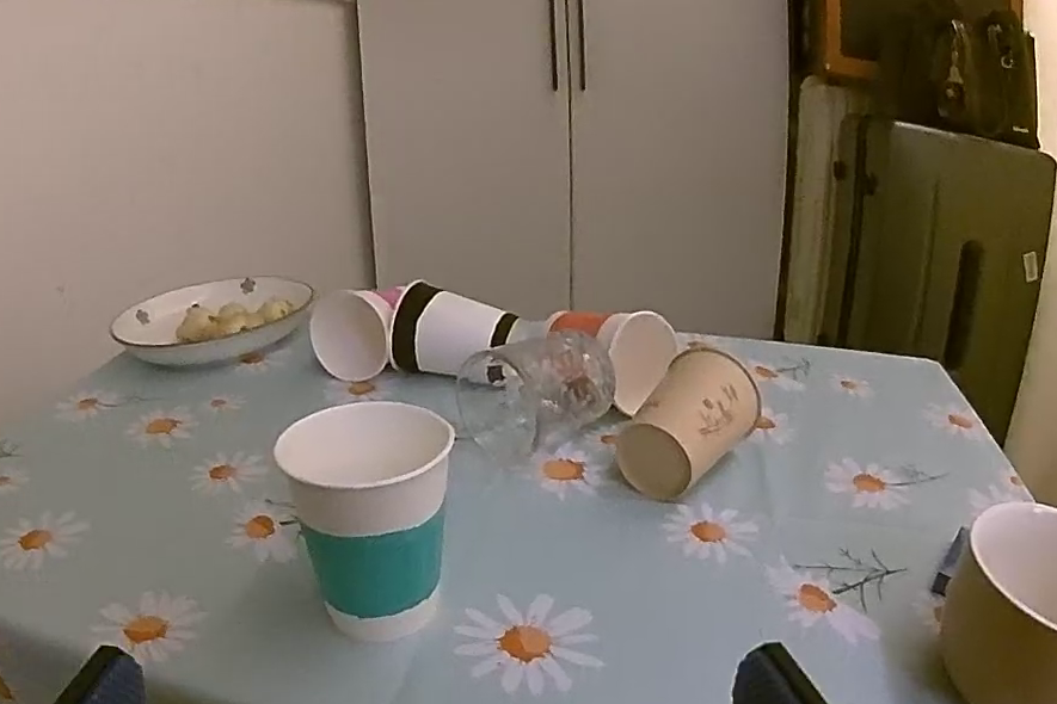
If arms enter from the left and right edges of the photo and the nearer arm always does the grasp, should the left arm take the beige paper cup seen at [705, 401]?
(a) no (b) yes
Answer: (a) no
Which wording, closer to or farther from, turns 'the beige paper cup seen at [705, 401] is ___ the lens than the teal-banded cup seen at [393, 482]' into a correct statement?
(a) closer to (b) farther from
Answer: (b) farther from
If motion from the beige paper cup seen at [705, 401]'s position to the teal-banded cup seen at [393, 482]'s position continued one more equal step, would it end up to the right or left of the teal-banded cup seen at [393, 482]?
(a) left (b) right
Answer: (a) left
Rebuilding this photo as paper cutout layers, should the beige paper cup seen at [705, 401] be placed in front of the teal-banded cup seen at [393, 482]?
(a) no (b) yes
Answer: (a) no
